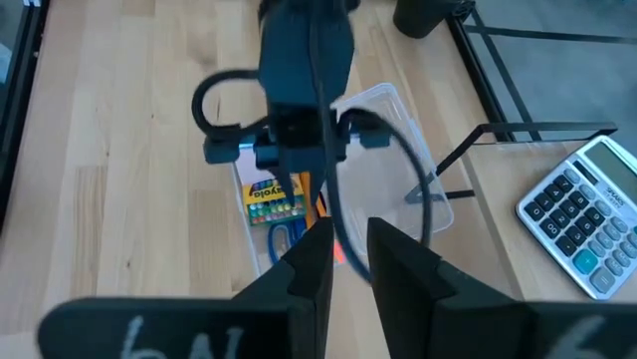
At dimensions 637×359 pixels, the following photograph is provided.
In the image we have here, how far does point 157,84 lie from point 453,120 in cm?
49.9

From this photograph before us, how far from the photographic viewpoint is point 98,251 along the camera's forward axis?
365mm

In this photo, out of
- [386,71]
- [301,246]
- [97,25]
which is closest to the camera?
[301,246]

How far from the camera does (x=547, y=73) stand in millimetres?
2089

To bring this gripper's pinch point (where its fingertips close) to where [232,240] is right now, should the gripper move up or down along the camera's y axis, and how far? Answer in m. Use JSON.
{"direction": "down", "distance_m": 0.062}

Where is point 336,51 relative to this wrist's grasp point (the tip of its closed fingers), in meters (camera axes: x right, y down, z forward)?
(0.001, -0.098, 0.096)

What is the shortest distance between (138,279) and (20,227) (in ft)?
0.469

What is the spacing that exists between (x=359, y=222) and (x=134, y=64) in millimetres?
405

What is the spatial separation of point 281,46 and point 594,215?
14.47 inches

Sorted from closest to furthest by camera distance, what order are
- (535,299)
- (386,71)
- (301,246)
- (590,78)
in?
(301,246) → (535,299) → (386,71) → (590,78)

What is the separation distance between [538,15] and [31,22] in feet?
9.681

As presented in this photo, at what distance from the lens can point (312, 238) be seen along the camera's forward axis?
0.086 m

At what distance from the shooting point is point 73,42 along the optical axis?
463mm

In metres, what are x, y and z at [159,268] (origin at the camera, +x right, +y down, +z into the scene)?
(-0.186, 0.107, 0.374)

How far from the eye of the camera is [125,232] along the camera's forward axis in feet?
1.246

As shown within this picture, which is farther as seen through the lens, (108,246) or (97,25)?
(97,25)

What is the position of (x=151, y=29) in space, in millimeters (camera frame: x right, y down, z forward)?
(-266, -233, 505)

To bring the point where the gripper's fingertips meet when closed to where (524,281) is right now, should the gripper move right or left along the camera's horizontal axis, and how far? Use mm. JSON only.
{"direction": "right", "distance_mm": 192}

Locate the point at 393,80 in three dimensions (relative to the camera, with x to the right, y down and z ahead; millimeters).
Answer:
(137, -177, 593)

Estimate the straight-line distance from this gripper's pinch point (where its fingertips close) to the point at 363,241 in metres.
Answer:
0.351

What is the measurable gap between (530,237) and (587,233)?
57mm

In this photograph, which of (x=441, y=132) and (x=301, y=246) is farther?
(x=441, y=132)

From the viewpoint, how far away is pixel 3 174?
36.8 cm

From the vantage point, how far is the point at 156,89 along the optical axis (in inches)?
18.33

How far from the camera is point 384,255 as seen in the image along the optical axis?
8.5cm

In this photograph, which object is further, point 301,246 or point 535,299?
point 535,299

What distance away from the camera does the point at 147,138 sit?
0.433 metres
